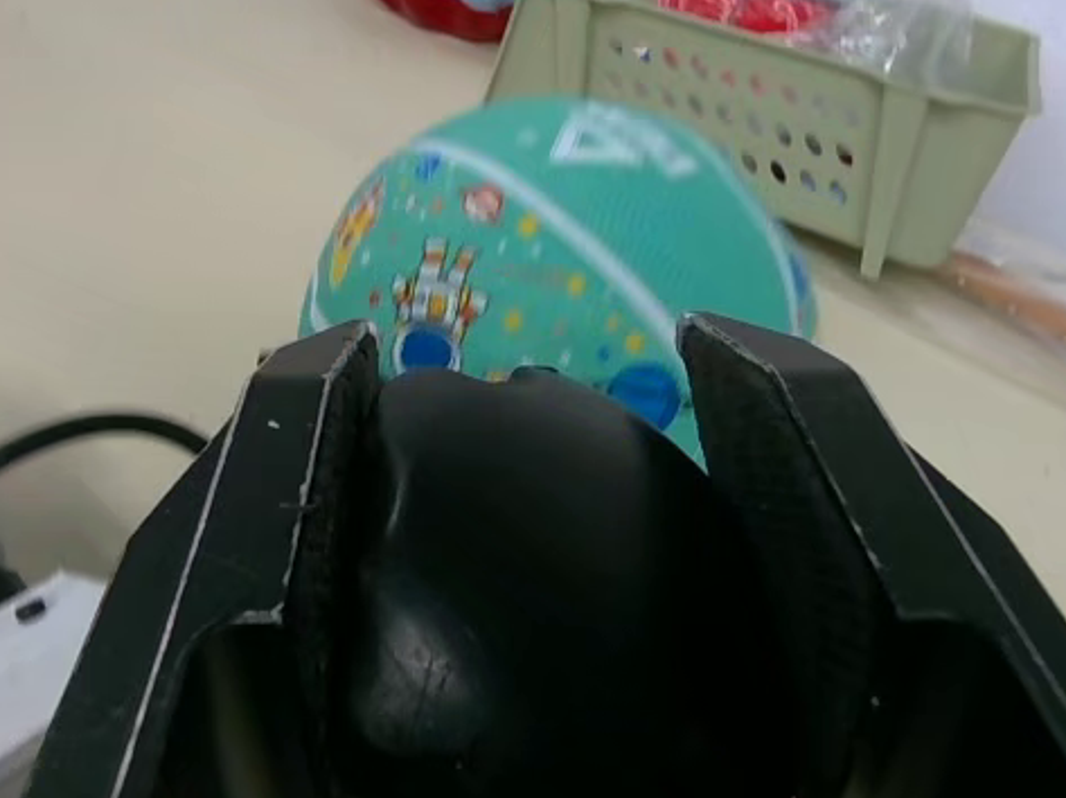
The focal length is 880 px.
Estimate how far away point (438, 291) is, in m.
0.24
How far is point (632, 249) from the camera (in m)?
0.23
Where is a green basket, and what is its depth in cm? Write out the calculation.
Pixel: (875, 163)
Opposite edges: (513, 18), (994, 169)
Size in the image = √((994 - 513)² + (169 - 18)²) = 504 px
Physical size ≈ 28.8 cm
Depth = focal length × physical size / size in the image = 880 × 28.8 / 504 = 50.3 cm
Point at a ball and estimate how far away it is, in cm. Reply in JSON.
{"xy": [544, 233], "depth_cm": 23.2}
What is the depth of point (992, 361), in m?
0.47
